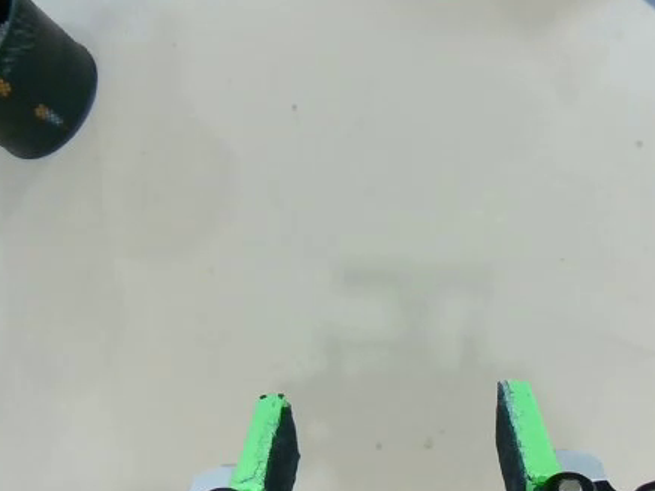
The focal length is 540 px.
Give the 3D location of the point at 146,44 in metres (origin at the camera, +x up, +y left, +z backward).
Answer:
(0.124, 0.113, -0.308)

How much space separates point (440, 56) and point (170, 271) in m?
0.19

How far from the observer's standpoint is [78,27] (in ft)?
1.03

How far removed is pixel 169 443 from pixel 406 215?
0.587ft

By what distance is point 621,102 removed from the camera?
0.28 metres

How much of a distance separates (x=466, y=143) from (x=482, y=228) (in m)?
0.05

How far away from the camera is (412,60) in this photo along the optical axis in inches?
11.50

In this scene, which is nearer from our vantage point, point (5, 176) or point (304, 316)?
point (304, 316)

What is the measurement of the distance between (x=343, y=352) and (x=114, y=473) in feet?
0.50

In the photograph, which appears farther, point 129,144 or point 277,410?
point 129,144

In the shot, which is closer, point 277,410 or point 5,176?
point 277,410

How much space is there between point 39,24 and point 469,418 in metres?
0.30

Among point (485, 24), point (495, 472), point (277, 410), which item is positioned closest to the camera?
point (277, 410)

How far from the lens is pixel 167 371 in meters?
0.28

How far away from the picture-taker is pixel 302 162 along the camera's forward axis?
290 mm

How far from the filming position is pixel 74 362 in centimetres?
28.8

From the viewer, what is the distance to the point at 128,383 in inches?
11.18

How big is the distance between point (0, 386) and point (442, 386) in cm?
26.7

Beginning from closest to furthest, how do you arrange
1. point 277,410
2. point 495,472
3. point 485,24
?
point 277,410, point 495,472, point 485,24

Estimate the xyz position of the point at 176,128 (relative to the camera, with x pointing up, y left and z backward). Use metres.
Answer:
(0.067, 0.086, -0.299)

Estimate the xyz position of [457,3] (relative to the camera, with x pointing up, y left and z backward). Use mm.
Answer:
(144, -73, -295)

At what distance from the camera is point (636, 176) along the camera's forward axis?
0.27 metres

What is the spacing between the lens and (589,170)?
0.907ft
